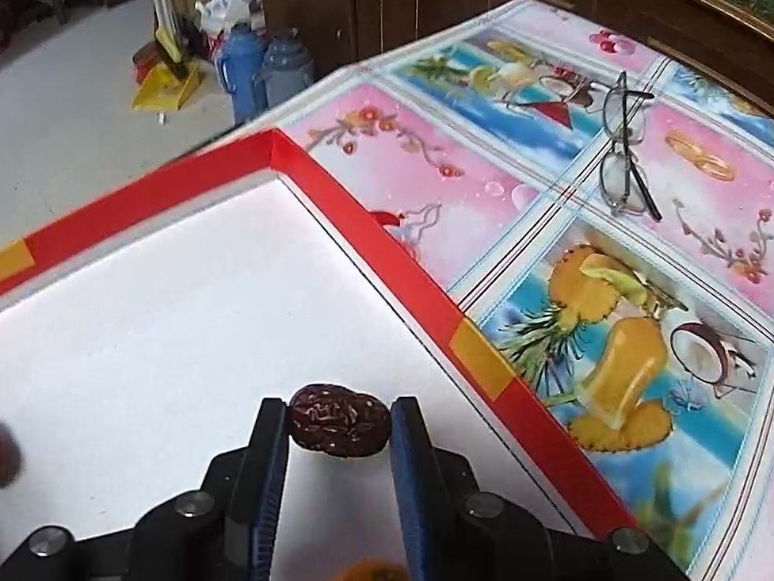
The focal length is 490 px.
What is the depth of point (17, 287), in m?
0.18
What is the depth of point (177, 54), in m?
1.68
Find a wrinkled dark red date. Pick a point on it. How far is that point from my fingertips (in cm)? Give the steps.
Where the fingertips would meet: pixel (339, 425), depth ≈ 12.9 cm
Wrinkled dark red date: pixel (339, 419), depth ≈ 12.4 cm
Ahead = object depth - fingertip depth = 12.4 - 12.9 = -0.5 cm
Right of the fingertips ≈ 0.0 cm
Down from the fingertips ≈ -0.3 cm
Total distance = √(ahead² + right² + down²) = √((-0.5)² + 0.0² + (-0.3)²) = 0.6 cm
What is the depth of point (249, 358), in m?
0.17
